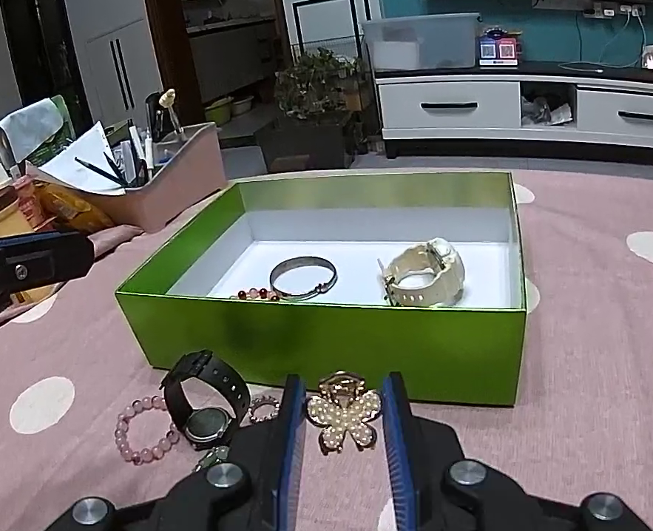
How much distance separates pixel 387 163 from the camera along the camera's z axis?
1.967 meters

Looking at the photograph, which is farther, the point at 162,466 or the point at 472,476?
the point at 162,466

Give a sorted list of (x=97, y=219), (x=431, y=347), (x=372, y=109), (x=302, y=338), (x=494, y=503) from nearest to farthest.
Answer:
(x=494, y=503)
(x=431, y=347)
(x=302, y=338)
(x=97, y=219)
(x=372, y=109)

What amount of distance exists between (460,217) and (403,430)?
34.4cm

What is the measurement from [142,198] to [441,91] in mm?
1511

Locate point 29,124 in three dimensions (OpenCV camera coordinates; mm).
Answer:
(-511, -241, 632)

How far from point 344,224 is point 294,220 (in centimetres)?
5.3

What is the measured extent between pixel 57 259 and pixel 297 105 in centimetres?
204.9

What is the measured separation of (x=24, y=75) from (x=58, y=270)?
13.712 ft

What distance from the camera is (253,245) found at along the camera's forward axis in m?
0.492

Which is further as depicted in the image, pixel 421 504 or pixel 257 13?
pixel 257 13

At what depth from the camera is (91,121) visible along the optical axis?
2971mm

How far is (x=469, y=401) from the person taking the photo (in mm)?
258

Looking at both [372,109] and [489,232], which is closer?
[489,232]

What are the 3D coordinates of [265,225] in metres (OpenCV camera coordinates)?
(-0.065, -0.042, 0.484)

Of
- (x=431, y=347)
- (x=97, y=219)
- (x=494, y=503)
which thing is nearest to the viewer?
(x=494, y=503)

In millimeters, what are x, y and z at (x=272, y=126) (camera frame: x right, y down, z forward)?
(-247, -625, 1984)

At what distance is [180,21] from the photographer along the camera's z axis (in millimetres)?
2543

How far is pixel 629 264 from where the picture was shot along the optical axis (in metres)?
0.346

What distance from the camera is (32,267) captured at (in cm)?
14.4

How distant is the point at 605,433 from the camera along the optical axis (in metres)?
0.216

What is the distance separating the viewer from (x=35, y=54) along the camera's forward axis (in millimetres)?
3064

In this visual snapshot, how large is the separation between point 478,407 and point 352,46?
213.1cm
